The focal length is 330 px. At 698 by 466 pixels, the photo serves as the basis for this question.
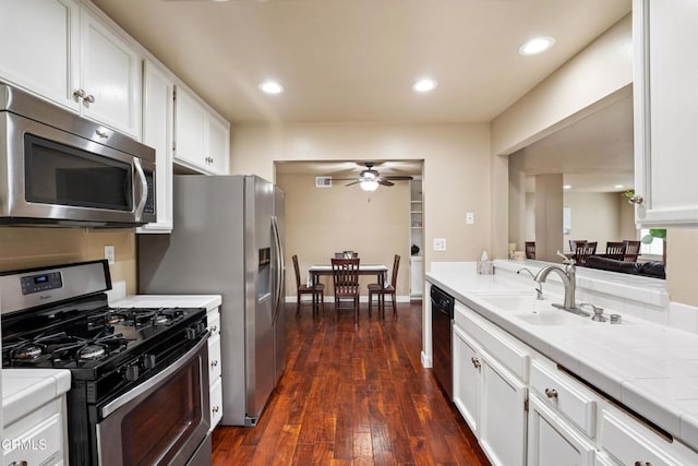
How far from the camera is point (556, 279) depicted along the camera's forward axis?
7.23ft

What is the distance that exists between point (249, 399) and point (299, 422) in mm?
377

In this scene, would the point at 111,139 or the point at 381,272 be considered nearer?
the point at 111,139

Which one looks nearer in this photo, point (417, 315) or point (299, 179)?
point (417, 315)

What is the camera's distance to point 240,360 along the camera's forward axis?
7.19 feet

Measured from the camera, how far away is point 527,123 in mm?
2520

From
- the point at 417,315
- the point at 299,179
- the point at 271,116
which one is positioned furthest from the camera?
the point at 299,179

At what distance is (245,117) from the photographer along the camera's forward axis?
300cm

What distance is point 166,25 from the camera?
1.71 m

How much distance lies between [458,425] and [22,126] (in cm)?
269

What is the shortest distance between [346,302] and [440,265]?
3098 millimetres

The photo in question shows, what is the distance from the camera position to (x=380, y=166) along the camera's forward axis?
5199 mm

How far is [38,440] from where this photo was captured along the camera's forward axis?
3.05 feet

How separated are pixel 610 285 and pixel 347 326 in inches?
131

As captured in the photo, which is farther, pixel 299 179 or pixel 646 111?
pixel 299 179

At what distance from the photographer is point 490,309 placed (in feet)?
5.68

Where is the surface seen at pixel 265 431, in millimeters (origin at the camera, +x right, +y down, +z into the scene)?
(-546, 1298, 2150)

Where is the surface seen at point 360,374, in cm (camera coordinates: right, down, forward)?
(10, 129, 299)

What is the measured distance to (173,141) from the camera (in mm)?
2162

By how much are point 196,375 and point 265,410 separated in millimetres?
897

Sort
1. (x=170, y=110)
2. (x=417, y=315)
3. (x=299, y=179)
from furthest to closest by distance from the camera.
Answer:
(x=299, y=179)
(x=417, y=315)
(x=170, y=110)

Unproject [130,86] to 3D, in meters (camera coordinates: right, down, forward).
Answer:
(-1.18, -0.79, 1.77)

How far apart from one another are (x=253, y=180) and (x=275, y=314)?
109 centimetres
